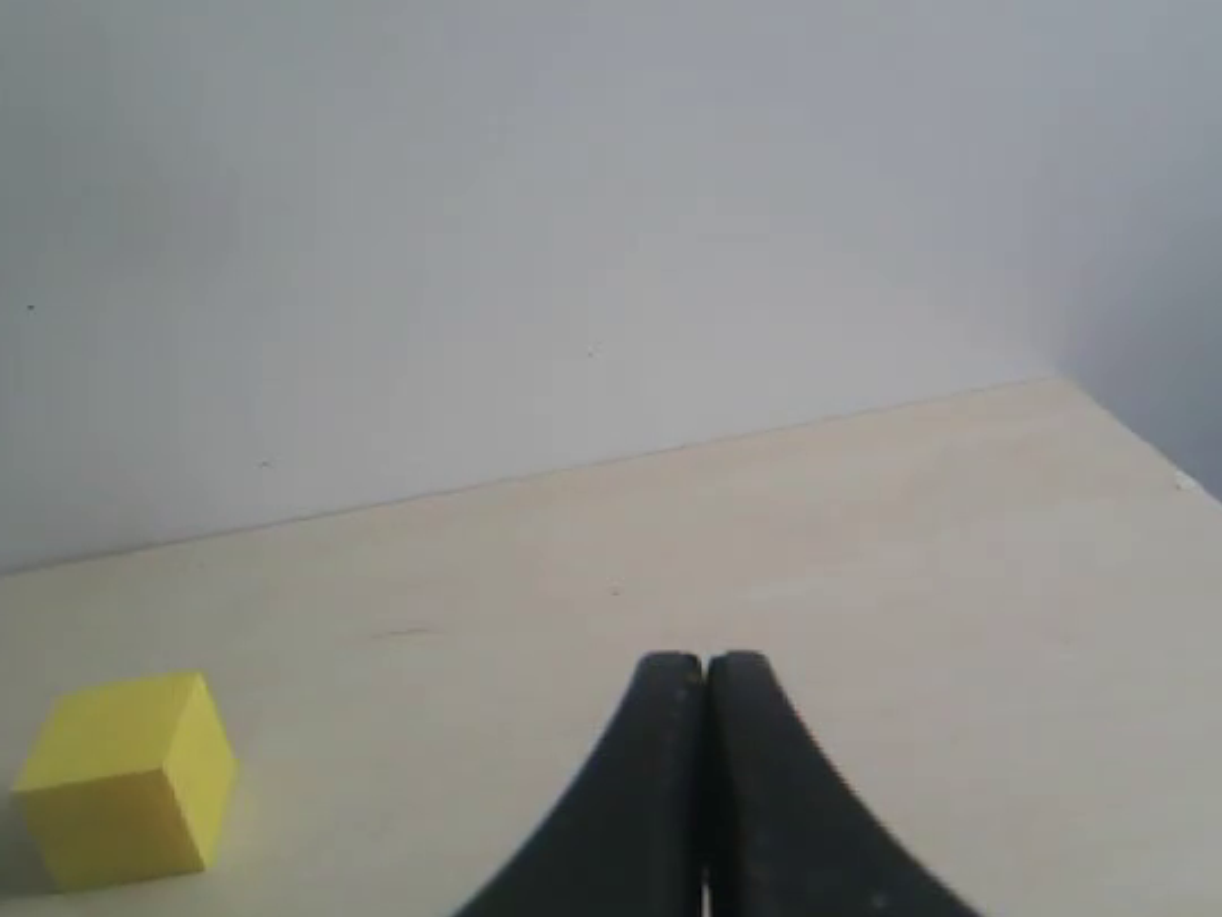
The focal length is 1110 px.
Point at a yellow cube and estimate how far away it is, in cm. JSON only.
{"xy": [127, 777], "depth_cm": 44.2}
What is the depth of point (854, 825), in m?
0.083
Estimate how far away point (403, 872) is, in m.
0.457
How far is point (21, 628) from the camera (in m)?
0.633
